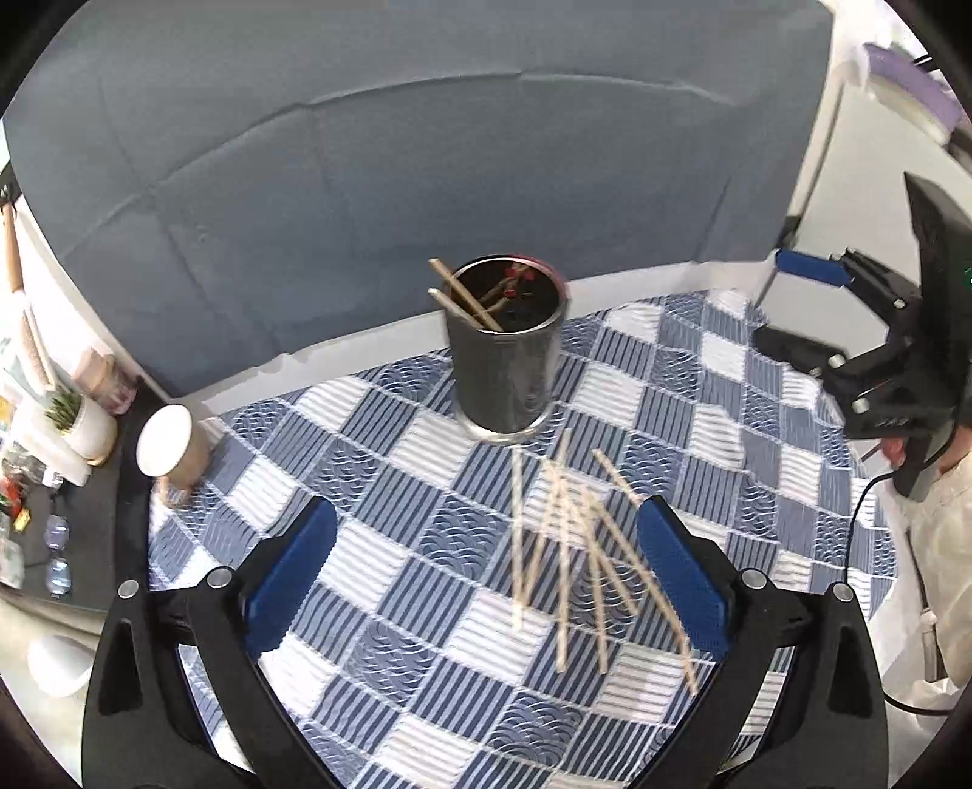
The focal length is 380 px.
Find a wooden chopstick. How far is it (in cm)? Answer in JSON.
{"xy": [437, 264], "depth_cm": 29.1}
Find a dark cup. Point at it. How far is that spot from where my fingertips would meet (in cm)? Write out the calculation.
Where the fingertips would meet: pixel (483, 492), depth ~ 13.1 cm
Dark cup: pixel (504, 374), depth ~ 30.9 cm
Forward = object depth - fingertip depth = 30.9 - 13.1 = 17.8 cm
Right of the fingertips ~ 1.7 cm
Down from the fingertips ~ -5.2 cm
Distance = sqrt(forward**2 + right**2 + down**2) = sqrt(17.8**2 + 1.7**2 + (-5.2)**2) = 18.6 cm
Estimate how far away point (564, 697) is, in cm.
24.7
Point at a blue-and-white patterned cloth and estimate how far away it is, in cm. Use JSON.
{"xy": [403, 669], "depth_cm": 26.6}
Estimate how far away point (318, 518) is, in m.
0.096
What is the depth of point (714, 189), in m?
0.431
